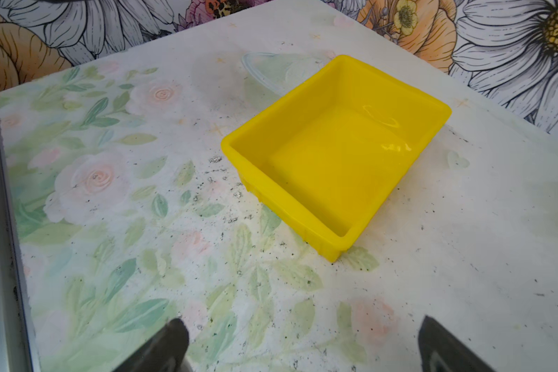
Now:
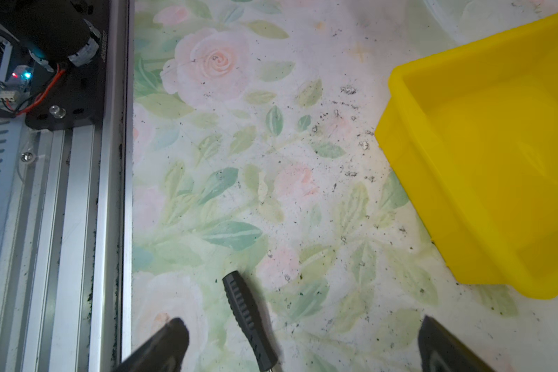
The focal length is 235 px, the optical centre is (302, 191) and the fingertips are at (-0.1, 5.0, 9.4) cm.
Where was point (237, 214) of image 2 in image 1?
[142, 295]
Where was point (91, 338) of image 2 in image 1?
out of view
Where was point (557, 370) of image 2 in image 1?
[414, 289]
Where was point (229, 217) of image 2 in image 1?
[136, 302]
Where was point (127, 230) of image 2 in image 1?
[34, 363]
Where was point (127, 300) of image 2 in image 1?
out of view
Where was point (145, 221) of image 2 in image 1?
[52, 345]
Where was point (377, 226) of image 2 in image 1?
[263, 250]
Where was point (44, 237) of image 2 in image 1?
out of view
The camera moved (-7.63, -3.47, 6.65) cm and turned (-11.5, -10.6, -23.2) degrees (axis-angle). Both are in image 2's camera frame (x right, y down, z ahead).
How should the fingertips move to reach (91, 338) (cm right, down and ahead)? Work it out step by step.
Same point in image 1: out of view, so can't triangulate
Depth by eye: about 19.0 cm
Right of the camera: about -17.1 cm
Down from the camera: about 11.1 cm
Offset = (right, down, depth) - fingertips = (-17.1, 11.1, 19.0) - (-0.1, 5.0, 9.4) = (-17.0, 6.1, 9.6) cm
If I closed now, would that point be between the fingertips? no
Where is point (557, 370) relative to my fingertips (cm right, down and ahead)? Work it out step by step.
Same point in image 1: (414, 289)
Lens distortion: small
With the camera's turn undone = (414, 289) rotated by (11.5, 10.6, 23.2) degrees = (419, 289)
Shift in x = 419 - 557 = -138 px
Pixels from centre = 419 - 302 = 117 px
Depth = (focal length * move right - pixels from centre * move ahead) / shift = (235 * (-7.63) - 117 * 6.65) / (-138) = (-1793.05 - 778.05) / (-138) = -2571.1 / (-138) = 18.6 cm
Right of the camera: about 20.3 cm
Down from the camera: about 13.2 cm
Offset = (right, down, depth) - fingertips = (20.3, 13.2, 18.6) - (-0.1, 5.0, 9.4) = (20.4, 8.2, 9.2) cm
If I closed now, would that point be between the fingertips? no
